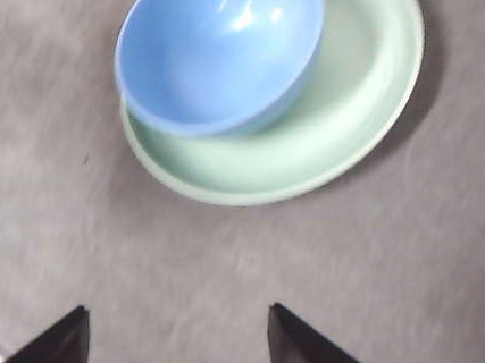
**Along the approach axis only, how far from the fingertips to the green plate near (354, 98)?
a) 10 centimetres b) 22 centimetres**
b)

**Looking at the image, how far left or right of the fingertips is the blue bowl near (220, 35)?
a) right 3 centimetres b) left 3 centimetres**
a)

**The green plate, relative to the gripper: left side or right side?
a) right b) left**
a)

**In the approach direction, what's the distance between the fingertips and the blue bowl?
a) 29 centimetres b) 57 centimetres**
a)

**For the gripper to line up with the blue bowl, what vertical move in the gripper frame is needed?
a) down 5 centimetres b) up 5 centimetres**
b)

